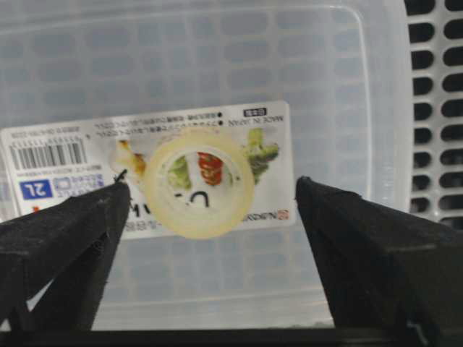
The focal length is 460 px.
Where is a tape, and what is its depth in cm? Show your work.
Position in the image: (201, 202)
Edge pixels: (175, 136), (222, 234)
Apparent size = sqrt((222 - 175)**2 + (234 - 136)**2) = 109 px
Actual size ~ 4.4 cm
Distance = focal length * actual size / apparent size = 460 * 4.4 / 109 = 18.6 cm
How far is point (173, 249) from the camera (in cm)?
20.0
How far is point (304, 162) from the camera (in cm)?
18.8
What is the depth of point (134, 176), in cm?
19.0
